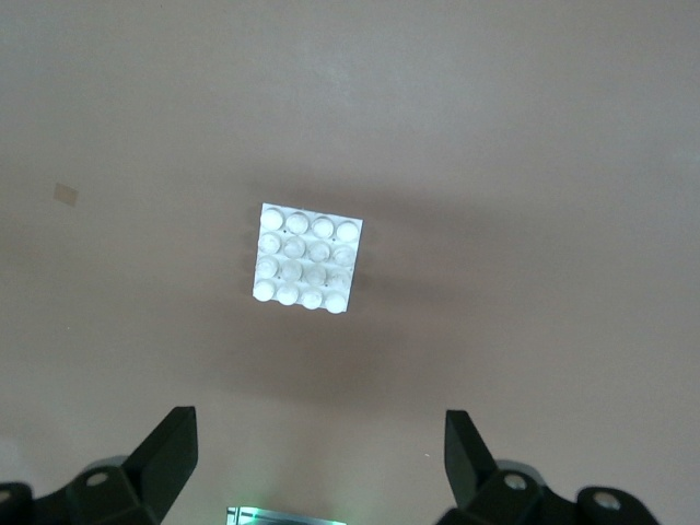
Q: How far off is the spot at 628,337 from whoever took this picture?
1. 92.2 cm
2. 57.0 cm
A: 2
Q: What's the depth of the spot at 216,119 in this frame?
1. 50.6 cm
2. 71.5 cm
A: 1
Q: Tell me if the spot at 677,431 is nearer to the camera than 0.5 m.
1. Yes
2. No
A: 2
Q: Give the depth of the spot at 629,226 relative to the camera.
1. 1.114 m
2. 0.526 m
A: 2
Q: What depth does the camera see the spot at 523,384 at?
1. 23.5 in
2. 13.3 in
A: 1
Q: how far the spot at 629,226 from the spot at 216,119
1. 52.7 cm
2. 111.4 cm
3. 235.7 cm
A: 1
